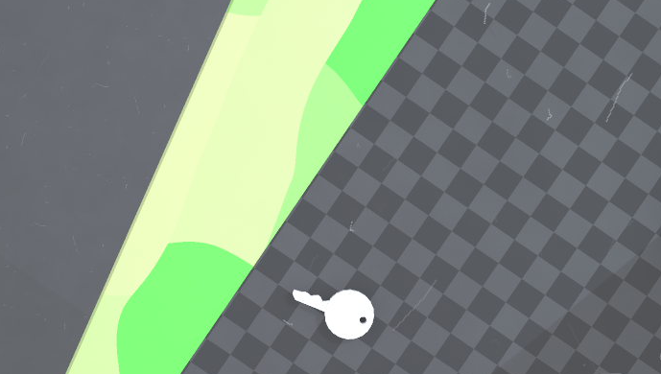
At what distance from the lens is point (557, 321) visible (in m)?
0.394

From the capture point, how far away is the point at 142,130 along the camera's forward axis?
1.314m

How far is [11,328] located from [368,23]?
1.169 metres

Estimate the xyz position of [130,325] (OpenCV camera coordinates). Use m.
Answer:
(-0.114, 0.079, 0.390)

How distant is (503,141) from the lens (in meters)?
0.394

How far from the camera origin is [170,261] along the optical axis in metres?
0.390

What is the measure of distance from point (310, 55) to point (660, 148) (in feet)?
0.677

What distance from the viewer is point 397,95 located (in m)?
0.393

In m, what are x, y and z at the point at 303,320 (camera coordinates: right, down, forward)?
(-0.015, 0.076, 0.391)

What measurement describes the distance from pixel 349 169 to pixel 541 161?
109 mm

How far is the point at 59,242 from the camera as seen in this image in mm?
1310

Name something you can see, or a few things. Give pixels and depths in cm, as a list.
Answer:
- key (342, 312): 38.9 cm

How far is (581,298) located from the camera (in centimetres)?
39.5

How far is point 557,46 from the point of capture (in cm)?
39.5

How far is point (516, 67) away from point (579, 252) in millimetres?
111
